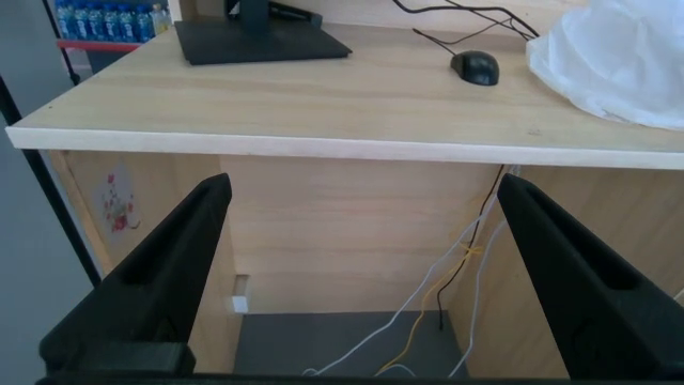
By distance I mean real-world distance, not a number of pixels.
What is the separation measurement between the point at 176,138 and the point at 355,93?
204 millimetres

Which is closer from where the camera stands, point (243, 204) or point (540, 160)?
point (540, 160)

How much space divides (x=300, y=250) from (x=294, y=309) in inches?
12.37

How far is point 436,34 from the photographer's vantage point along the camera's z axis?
27.43 inches

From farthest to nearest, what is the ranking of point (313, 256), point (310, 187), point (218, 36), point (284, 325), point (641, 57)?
point (284, 325) > point (313, 256) > point (310, 187) > point (218, 36) > point (641, 57)

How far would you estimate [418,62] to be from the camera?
1.757 feet

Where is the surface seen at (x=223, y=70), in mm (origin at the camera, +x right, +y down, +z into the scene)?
(-148, -164, 439)

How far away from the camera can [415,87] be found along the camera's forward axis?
0.44 metres

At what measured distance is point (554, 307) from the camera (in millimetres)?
100

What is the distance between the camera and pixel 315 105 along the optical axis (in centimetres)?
37.2

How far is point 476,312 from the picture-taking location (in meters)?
1.12

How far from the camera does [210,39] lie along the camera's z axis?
503 mm

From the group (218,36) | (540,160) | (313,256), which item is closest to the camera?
(540,160)

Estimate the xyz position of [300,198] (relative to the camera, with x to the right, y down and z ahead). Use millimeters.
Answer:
(-111, -8, 950)

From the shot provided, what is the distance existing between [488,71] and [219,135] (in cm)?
37.3

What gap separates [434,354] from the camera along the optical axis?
46.91 inches

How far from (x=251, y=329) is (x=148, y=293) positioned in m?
1.23

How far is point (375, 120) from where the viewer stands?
35.0 cm

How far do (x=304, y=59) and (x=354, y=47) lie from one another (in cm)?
11.4

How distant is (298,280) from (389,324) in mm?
359

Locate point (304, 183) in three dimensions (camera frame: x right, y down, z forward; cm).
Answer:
(-9.9, -4.7, 92.0)

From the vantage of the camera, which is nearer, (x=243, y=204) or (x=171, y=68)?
(x=171, y=68)
